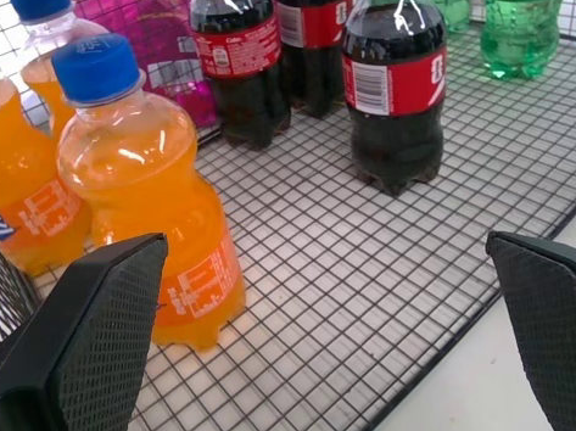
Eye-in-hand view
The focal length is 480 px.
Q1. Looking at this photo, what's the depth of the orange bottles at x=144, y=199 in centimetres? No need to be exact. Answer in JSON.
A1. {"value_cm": 19}

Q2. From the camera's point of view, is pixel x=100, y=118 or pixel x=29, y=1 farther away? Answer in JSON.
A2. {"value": "pixel x=29, y=1"}

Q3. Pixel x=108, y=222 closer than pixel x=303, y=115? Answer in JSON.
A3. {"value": true}

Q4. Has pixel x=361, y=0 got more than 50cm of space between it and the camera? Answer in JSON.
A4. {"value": false}

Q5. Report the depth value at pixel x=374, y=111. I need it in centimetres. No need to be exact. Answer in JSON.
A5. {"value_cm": 28}

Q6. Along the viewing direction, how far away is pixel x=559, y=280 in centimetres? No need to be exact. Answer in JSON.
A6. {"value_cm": 8}

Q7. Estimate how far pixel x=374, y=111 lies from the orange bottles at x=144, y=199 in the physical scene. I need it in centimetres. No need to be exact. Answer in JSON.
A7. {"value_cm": 15}

